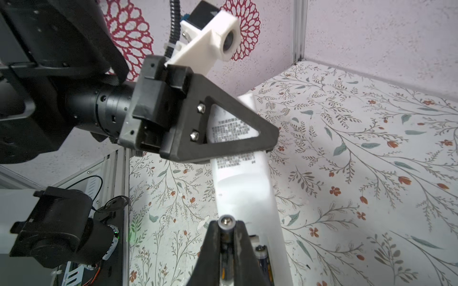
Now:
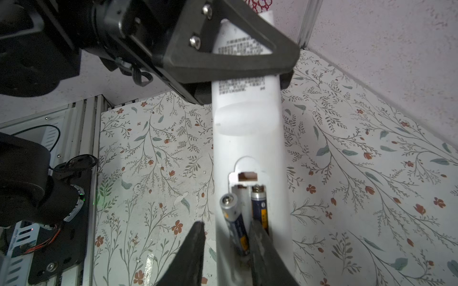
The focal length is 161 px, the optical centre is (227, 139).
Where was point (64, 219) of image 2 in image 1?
[103, 258]
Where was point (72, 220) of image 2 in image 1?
[109, 258]
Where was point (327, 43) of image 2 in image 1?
[322, 49]
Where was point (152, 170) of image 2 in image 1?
[175, 200]
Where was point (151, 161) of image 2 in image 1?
[173, 192]
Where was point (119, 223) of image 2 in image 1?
[150, 256]
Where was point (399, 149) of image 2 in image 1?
[428, 129]
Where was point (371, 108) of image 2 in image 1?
[384, 95]
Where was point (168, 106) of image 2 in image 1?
hidden
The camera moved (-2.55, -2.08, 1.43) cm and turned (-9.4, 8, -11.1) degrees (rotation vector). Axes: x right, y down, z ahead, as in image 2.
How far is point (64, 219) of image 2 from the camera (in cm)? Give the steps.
In image 1: (103, 258)
Lens distortion: small, but non-square pixels can throw off triangulation
Depth by eye: about 26.9 cm
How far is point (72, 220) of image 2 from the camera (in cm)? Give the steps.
In image 1: (109, 258)
Lens distortion: small, but non-square pixels can throw off triangulation
Depth by eye: about 27.4 cm
